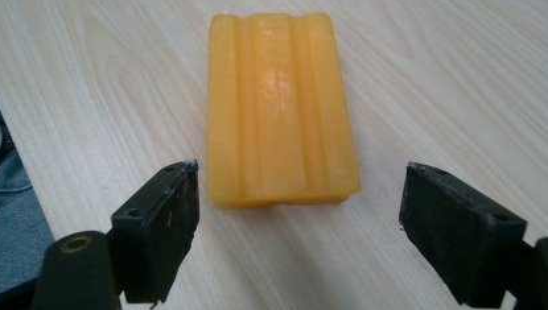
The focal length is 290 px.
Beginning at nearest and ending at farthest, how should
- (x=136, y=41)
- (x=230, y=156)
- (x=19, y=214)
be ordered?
(x=230, y=156)
(x=136, y=41)
(x=19, y=214)

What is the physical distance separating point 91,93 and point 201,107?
0.070 meters

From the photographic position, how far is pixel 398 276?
149mm

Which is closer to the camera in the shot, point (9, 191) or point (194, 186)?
point (194, 186)

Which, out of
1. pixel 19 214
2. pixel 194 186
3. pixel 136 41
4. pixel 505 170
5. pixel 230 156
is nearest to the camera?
pixel 194 186

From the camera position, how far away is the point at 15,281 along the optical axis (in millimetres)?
222

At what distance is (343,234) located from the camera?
0.155 m

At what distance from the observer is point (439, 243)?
0.079 m

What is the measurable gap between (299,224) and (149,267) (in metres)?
0.101

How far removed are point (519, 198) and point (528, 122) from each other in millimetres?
52

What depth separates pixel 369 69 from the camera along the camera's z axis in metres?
0.189

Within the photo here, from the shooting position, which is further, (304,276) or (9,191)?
(9,191)

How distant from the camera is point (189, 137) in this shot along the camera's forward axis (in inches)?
6.70

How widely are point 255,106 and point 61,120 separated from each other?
12.2 centimetres

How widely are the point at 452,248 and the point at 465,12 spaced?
0.679ft

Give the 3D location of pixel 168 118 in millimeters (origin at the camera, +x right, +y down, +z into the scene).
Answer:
(-64, -23, 174)

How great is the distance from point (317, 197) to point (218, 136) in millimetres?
55

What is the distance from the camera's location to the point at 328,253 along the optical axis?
0.152 m

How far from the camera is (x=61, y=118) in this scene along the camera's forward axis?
6.76 inches

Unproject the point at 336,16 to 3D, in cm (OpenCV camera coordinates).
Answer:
(4.4, -9.8, 20.3)

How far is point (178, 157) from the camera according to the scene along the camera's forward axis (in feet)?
0.545

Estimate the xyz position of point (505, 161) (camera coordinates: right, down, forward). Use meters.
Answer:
(0.138, 0.004, 0.171)

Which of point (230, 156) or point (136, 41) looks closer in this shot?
point (230, 156)
